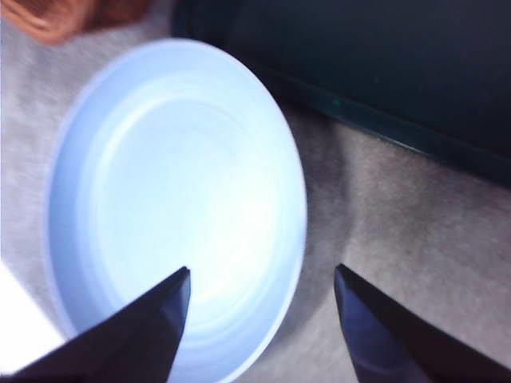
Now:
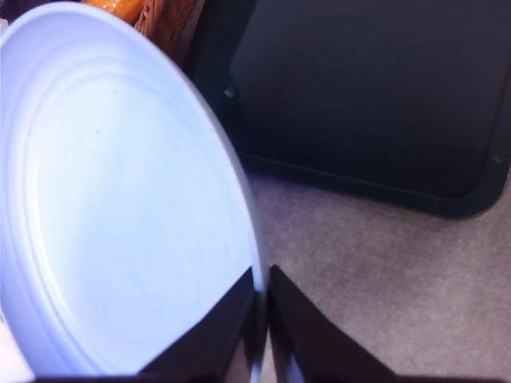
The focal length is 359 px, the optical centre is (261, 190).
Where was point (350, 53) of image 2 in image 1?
out of view
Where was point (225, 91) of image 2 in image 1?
out of view
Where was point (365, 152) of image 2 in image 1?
[487, 98]
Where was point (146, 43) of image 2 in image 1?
moved
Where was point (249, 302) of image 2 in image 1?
on the gripper
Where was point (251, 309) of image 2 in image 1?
on the gripper
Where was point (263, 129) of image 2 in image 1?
[317, 37]
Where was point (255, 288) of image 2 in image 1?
on the gripper
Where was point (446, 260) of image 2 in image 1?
out of view
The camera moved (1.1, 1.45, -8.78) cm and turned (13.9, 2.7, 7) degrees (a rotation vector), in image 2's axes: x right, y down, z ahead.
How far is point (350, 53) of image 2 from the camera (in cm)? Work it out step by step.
Same point in image 1: out of view, so can't triangulate
Estimated depth ≈ 26.2 cm
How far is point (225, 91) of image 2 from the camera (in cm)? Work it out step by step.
Same point in image 1: out of view, so can't triangulate
Estimated depth ≈ 31.1 cm
